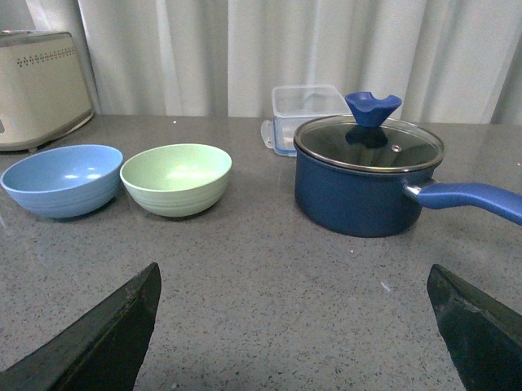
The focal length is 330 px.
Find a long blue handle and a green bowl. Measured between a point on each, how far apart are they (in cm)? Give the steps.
Long blue handle: at (499, 201), depth ≈ 25.5 cm
Green bowl: at (178, 179), depth ≈ 45.8 cm
Offset across the image ≈ 30.8 cm
Depth offset = 45.8 - 25.5 = 20.3 cm
Straight-line distance = √(offset across the image² + depth offset²) = √(30.8² + 20.3²) = 36.9 cm
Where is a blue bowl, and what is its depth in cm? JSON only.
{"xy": [71, 179], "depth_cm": 45.4}
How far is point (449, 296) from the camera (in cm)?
8.9
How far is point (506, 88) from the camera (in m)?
0.71
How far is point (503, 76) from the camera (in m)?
0.68
